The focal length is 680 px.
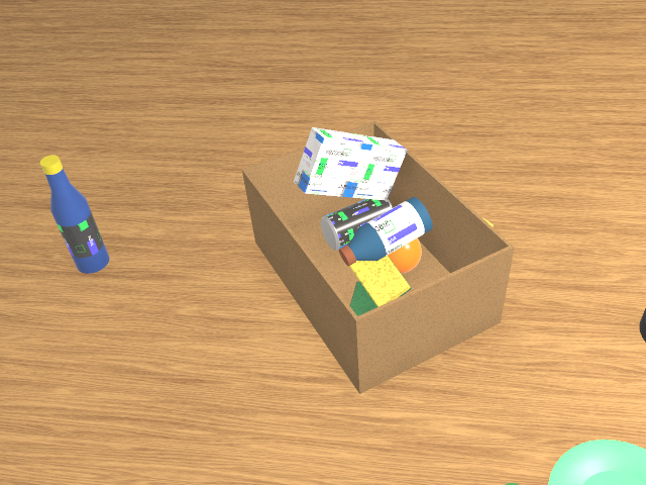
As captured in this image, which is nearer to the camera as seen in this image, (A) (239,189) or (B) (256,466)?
(B) (256,466)

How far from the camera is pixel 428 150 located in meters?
1.418

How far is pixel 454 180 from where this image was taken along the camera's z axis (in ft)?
4.400

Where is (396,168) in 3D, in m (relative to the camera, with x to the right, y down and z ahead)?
(0.124, -0.125, 1.144)

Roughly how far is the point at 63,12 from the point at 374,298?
4.952 feet

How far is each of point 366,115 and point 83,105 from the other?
2.260 ft

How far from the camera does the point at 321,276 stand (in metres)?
0.949

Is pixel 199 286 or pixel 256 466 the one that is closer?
pixel 256 466

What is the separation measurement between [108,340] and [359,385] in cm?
42.5

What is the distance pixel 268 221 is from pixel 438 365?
351 mm

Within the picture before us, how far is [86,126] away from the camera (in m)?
1.567

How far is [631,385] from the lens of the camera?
3.221 feet

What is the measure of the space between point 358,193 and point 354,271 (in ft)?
0.464

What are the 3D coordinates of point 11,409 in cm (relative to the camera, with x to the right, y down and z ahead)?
(-47.0, 25.2, 102.1)

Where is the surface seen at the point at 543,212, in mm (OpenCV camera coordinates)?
(410, -55, 1257)

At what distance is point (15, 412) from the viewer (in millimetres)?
1017

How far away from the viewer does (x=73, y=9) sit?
203.2cm

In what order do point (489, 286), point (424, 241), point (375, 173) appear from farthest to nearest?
point (424, 241) > point (375, 173) > point (489, 286)

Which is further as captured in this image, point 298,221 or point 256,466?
point 298,221

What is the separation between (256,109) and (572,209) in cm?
73.6

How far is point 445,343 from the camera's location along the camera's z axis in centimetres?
103.3

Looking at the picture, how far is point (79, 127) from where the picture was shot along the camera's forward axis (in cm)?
156.6

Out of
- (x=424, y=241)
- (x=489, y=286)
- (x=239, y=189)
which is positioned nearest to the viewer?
(x=489, y=286)
